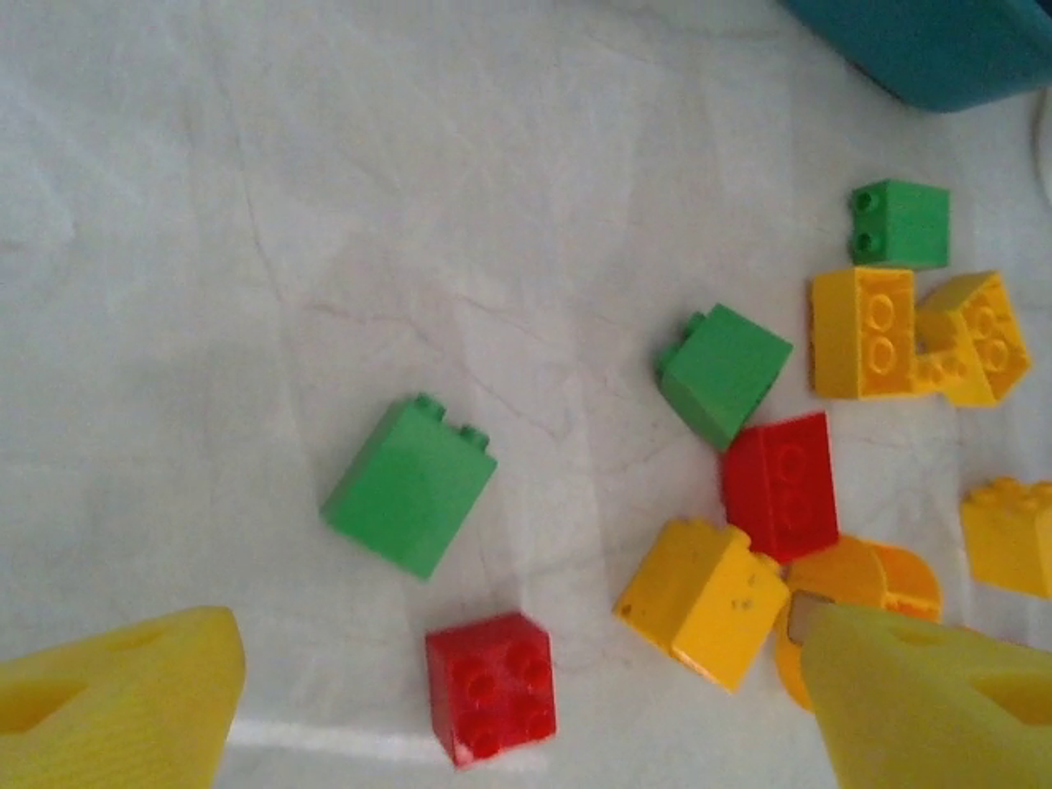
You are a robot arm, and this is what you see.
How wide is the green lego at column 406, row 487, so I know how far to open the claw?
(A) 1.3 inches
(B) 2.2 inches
(A)
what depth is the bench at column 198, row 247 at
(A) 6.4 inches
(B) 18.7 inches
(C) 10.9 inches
(A)
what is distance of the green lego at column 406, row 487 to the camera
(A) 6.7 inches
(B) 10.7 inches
(A)
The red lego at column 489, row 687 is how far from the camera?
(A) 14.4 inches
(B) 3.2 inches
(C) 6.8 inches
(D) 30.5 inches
(C)
